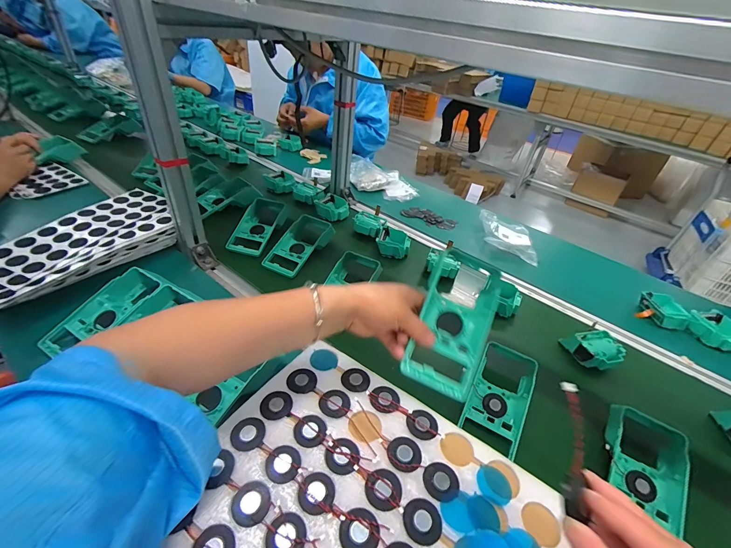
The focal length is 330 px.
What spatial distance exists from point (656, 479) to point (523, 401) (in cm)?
18.5

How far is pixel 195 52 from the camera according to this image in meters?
1.982

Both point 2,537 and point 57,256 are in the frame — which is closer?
point 2,537

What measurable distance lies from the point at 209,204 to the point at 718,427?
3.772ft

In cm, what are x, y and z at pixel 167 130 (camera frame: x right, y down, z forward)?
(-33.5, -24.3, 56.6)

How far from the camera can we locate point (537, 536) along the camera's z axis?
299mm

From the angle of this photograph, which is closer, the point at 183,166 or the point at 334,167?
the point at 183,166

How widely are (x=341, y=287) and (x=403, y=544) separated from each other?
228 mm

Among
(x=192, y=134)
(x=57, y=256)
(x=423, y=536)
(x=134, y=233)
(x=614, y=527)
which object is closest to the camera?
(x=614, y=527)

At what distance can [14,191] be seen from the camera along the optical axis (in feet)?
2.837

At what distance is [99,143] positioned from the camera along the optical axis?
1.259m

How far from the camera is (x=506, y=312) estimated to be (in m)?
0.681

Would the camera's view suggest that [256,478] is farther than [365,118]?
No

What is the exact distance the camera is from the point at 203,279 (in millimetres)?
702

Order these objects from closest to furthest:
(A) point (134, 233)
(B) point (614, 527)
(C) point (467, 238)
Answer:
(B) point (614, 527)
(A) point (134, 233)
(C) point (467, 238)

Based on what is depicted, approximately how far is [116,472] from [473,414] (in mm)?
426

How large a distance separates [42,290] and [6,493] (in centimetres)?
54.2

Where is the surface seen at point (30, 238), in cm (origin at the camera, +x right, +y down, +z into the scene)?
(-60.8, -6.4, 60.8)

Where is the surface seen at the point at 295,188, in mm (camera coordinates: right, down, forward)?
(-207, -253, 996)

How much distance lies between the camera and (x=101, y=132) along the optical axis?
1274mm

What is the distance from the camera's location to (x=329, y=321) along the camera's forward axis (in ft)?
1.115

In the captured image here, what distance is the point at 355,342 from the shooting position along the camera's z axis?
0.614 metres

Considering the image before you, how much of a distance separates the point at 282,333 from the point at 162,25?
514 millimetres
